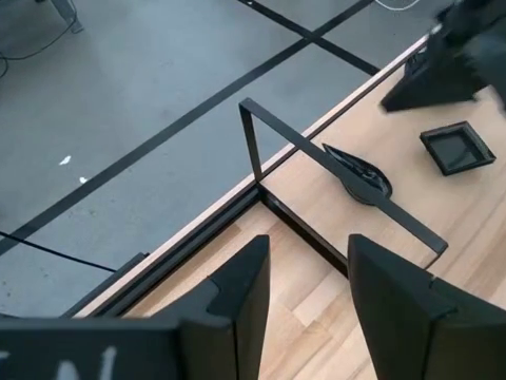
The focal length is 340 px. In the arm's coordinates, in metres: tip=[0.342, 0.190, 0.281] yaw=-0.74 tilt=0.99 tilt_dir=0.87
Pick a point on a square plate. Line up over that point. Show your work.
Square plate: pixel (458, 148)
Going straight down, the gripper lands: below the image
Error right in the image: about 0.189 m
Error up in the image: about 0.235 m
Image right, in the arm's axes = (cos(yaw), sin(yaw)) = (cos(-0.74), sin(-0.74)) = (0.738, -0.674)
Image up, in the arm's axes = (-sin(yaw), cos(yaw)) = (0.674, 0.738)
Move = error right * image right + error up * image up = 0.189 * (0.738, -0.674) + 0.235 * (0.674, 0.738) = (0.298, 0.046) m
Goal = tip + move = (0.342, 0.190) + (0.298, 0.046) = (0.640, 0.236) m
Length of the move = sqrt(0.298^2 + 0.046^2) = 0.302 m
Lined up before the move (within 0.02 m)? 0.302 >= 0.02, so no
